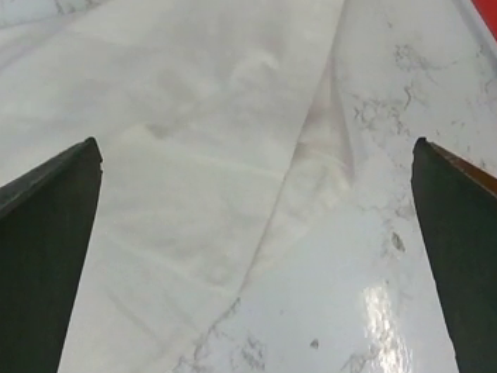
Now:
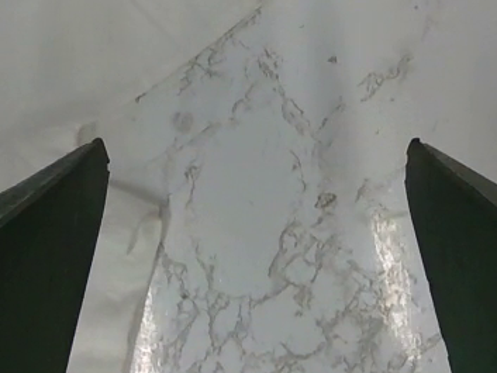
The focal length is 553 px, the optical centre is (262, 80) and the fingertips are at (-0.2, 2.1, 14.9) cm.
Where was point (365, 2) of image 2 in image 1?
[339, 281]
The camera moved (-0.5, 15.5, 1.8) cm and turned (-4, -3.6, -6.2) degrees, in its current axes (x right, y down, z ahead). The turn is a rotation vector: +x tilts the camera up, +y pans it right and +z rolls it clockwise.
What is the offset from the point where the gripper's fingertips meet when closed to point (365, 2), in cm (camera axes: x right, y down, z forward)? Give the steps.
Same point in image 1: (339, 281)
Lens distortion: small
Corrected for the turn = (339, 281) rotated by (4, 3.6, 6.2) degrees = (353, 249)
Disparity in y = 249 - 2 = 247 px
Pixels from centre = 249 - 80 = 169 px
Depth = (focal length * move down - pixels from centre * move ahead) / disparity = (553 * 15.5 - 169 * 1.8) / 247 = (8571.5 - 304.2) / 247 = 8267.3 / 247 = 33.5 cm
Right of the camera = (x - centre x) * depth / focal length = (365 - 262) * 33.5 / 553 = 6.2 cm
Down from the camera = (y - centre y) * depth / focal length = (2 - 80) * 33.5 / 553 = -4.7 cm
Offset = (right, down, depth) - fingertips = (6.2, -4.7, 33.5) - (-0.2, 2.1, 14.9) = (6.4, -6.8, 18.6) cm
Between the fingers? no
